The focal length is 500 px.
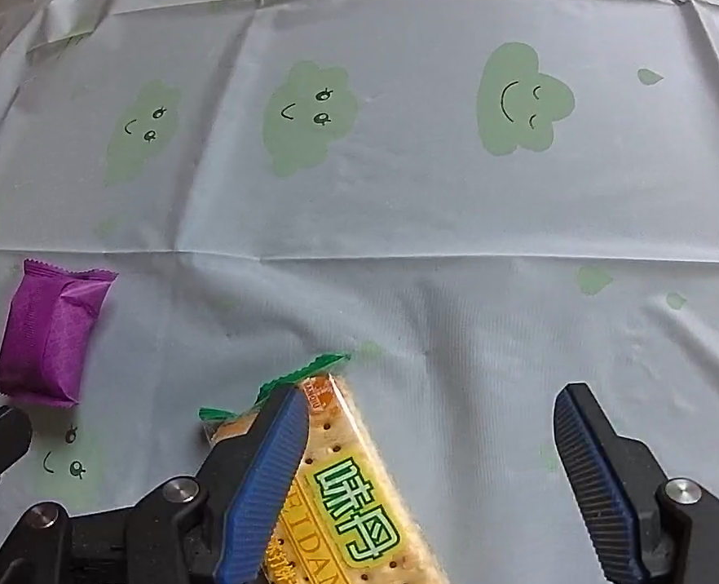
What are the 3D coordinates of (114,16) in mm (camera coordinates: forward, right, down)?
(270, -171, -177)

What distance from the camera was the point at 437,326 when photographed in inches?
6.92

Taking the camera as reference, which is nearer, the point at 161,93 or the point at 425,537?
the point at 425,537

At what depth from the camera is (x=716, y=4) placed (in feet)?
0.668

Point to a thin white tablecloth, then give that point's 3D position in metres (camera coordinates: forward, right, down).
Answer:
[522,210], at (0.186, 0.063, -0.032)

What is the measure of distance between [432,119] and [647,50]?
0.122m

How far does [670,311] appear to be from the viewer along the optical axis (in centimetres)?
16.0

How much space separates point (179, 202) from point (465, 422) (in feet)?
0.503

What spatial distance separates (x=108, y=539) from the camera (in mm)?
73

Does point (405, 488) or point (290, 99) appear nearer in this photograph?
point (405, 488)

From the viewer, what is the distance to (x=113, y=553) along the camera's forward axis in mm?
70

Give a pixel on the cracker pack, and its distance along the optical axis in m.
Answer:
(352, 528), 0.138 m

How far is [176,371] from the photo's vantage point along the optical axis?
0.611 feet

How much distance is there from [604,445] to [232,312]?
14.4cm

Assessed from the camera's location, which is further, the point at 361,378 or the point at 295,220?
the point at 295,220

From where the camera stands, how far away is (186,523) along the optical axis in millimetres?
75

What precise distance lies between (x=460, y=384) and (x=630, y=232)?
0.090 metres

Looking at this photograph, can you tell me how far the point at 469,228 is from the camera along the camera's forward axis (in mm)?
187

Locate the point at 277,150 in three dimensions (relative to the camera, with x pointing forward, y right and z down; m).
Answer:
(0.217, -0.038, -0.062)
